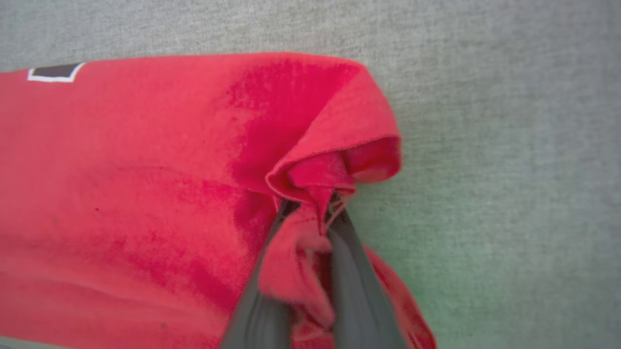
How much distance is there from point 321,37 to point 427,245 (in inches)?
3.55

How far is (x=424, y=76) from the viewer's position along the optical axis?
3.41 inches

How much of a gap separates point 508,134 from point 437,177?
0.029 meters

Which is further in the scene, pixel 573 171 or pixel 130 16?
pixel 130 16

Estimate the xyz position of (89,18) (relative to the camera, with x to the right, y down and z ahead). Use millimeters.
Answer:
(-108, -76, 110)

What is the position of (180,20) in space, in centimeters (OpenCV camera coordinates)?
(-5.6, -6.6, 10.0)

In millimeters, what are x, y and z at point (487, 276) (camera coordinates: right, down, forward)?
(67, 40, 87)

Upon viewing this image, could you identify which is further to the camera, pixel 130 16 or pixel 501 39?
pixel 130 16

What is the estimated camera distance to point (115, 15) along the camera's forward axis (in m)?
0.107

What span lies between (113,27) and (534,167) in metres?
0.187

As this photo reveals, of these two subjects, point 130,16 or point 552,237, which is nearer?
point 552,237

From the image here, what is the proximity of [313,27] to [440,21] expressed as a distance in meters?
0.047

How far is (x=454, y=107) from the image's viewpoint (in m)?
0.085

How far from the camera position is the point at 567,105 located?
0.260 ft

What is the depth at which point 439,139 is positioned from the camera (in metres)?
0.087

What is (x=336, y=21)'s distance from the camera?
9.0 cm

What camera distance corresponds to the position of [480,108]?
0.084 metres

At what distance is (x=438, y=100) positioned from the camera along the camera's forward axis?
3.40 inches

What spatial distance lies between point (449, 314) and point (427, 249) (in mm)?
28

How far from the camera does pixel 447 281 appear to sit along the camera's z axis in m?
0.090
